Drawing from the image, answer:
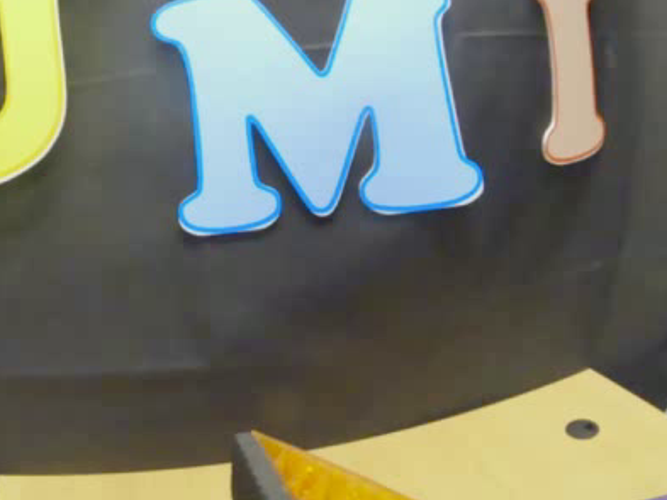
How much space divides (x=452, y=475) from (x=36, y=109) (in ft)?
2.717

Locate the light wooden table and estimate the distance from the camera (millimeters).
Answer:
[508,455], 752 millimeters

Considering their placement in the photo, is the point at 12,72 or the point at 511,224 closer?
the point at 12,72

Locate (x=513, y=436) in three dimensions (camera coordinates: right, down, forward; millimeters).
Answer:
(318, 328, 799)

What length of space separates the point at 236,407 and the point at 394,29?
63.7 centimetres

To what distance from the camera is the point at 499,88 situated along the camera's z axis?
766mm

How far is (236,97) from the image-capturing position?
66.4 centimetres

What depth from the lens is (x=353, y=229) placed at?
0.740 m

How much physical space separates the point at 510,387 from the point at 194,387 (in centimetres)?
52.6

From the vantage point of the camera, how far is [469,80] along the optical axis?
0.753 m

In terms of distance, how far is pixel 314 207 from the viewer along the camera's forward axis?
2.340 feet

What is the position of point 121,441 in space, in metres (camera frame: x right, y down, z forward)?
(-0.286, 0.332, 0.719)

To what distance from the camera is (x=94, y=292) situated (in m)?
0.670

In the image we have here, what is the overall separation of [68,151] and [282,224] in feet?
0.999

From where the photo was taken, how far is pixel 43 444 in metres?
0.691

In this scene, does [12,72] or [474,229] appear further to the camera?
[474,229]

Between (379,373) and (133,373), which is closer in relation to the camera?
(133,373)

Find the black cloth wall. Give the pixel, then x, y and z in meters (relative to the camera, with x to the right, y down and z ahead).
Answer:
[102, 292], at (-0.303, 0.068, 0.672)

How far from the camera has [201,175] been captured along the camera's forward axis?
67.0 cm
